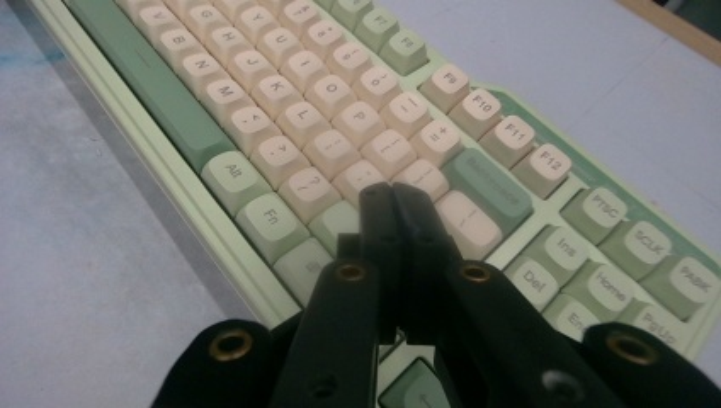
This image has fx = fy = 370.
Input: What depth would a depth sensor at the camera report for the surface at <38, 289>? Report lengths in inches. Round it.
Output: ~5 inches
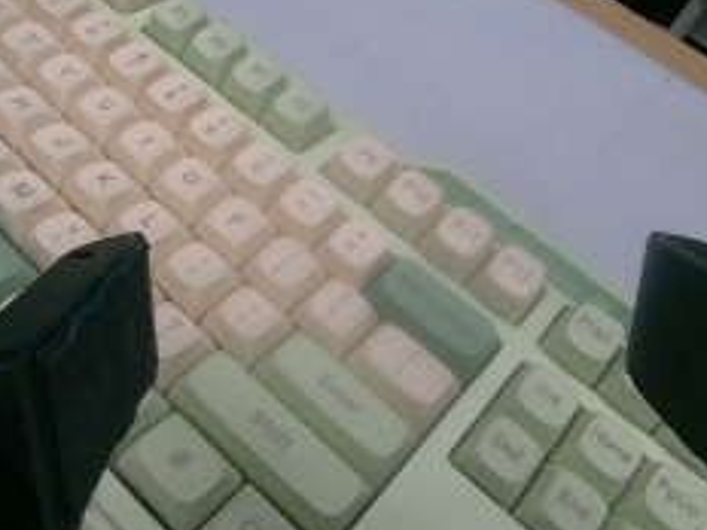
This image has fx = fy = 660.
Input: What depth would a depth sensor at the camera report for the surface at <169, 491>? Report lengths in inches. Round it.
Output: ~5 inches
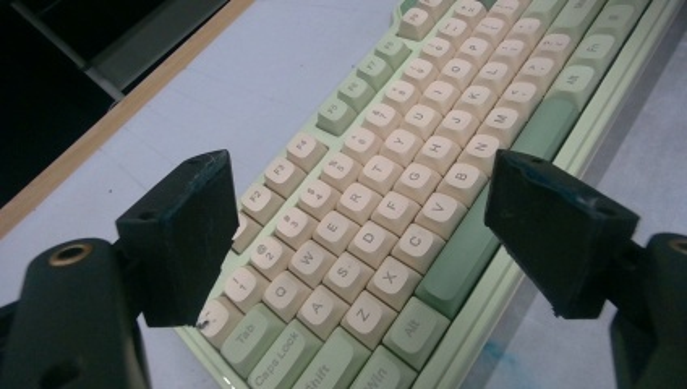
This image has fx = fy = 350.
Input: What depth would a depth sensor at the camera report for the surface at <86, 187>? Report lengths in inches. Round it.
Output: ~13 inches
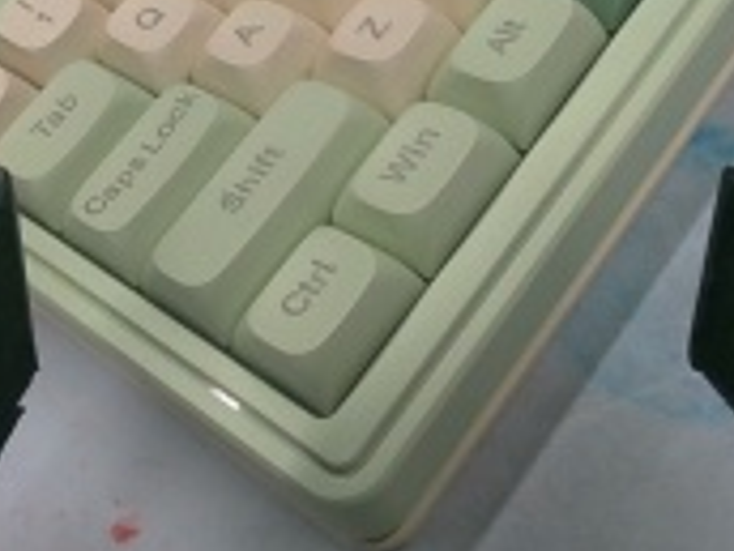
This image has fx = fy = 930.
Input: What depth would a depth sensor at the camera report for the surface at <573, 91>? Report lengths in inches. Round it.
Output: ~5 inches
